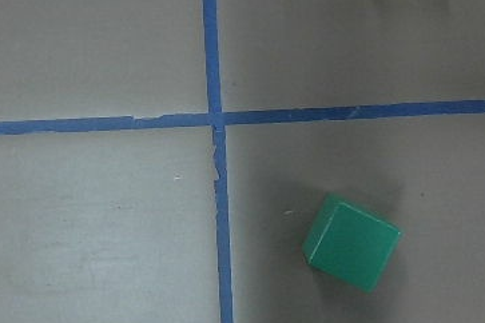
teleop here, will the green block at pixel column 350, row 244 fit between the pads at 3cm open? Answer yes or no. no
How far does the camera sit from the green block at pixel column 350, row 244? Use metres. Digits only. 0.442
